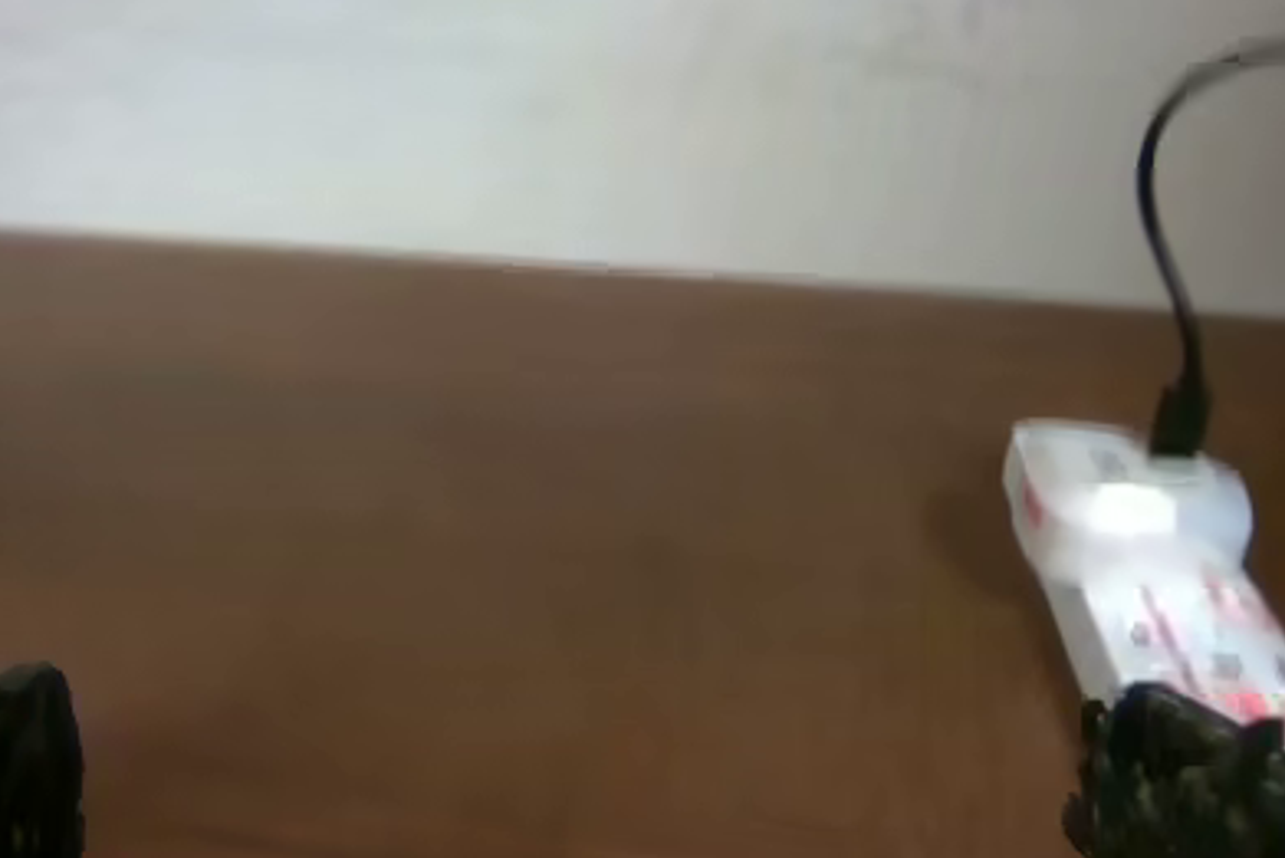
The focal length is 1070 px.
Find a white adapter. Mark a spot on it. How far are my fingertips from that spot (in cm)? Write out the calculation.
Where the fingertips would meet: at (596, 727), depth ≈ 9.5 cm
White adapter: at (1128, 521), depth ≈ 34.2 cm
Forward = object depth - fingertip depth = 34.2 - 9.5 = 24.7 cm
Right of the fingertips ≈ 17.1 cm
Down from the fingertips ≈ 2.5 cm
Distance = sqrt(forward^2 + right^2 + down^2) = sqrt(24.7^2 + 17.1^2 + 2.5^2) = 30.1 cm
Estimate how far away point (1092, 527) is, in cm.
34.4
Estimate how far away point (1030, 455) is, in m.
0.375
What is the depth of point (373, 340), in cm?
54.6
